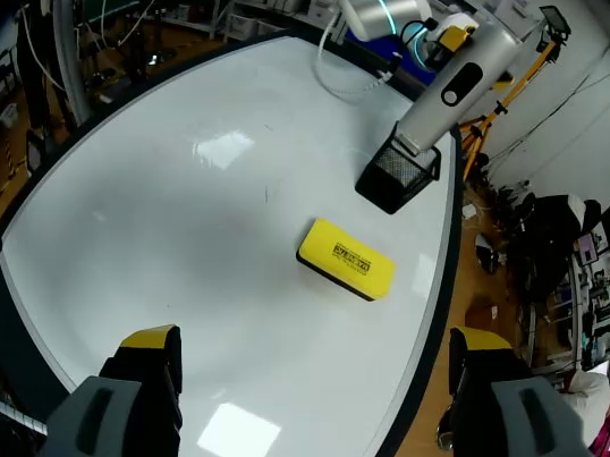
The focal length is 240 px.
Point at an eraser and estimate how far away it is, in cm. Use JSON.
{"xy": [346, 259], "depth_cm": 26.7}
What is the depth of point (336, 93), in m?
0.452
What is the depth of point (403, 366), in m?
0.242
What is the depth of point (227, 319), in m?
0.211
